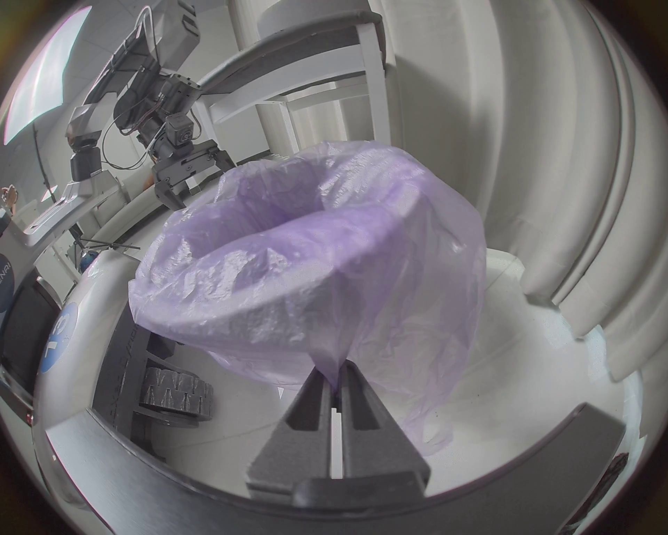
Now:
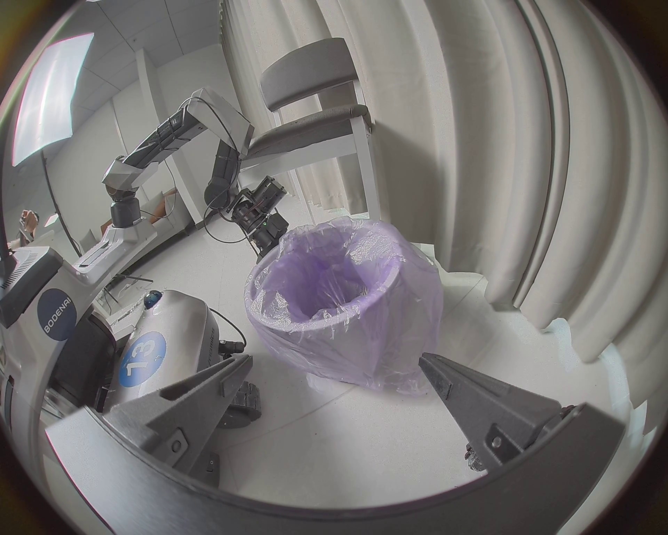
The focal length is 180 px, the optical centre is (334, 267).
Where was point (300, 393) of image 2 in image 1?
[266, 394]
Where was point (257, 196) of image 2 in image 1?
moved
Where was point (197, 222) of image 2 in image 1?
[194, 188]
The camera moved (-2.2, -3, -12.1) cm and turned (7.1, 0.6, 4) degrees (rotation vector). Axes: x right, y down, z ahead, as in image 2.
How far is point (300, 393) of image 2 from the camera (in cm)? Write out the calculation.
Match in image 1: (266, 394)
Lens distortion: too large to triangulate
Depth by eye ≈ 32.6 cm
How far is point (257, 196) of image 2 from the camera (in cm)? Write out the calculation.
Match in image 1: it moved, so can't triangulate
Depth by eye ≈ 33.2 cm
